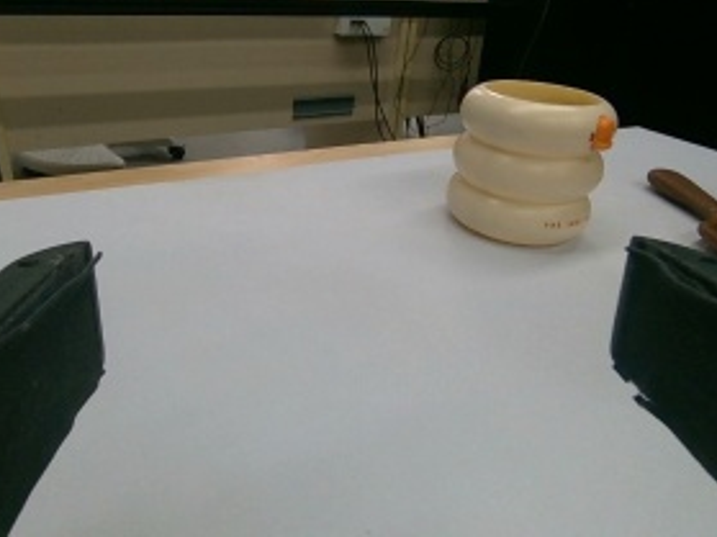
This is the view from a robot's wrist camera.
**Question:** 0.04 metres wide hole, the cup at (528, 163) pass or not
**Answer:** No

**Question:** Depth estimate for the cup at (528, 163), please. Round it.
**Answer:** 36 centimetres

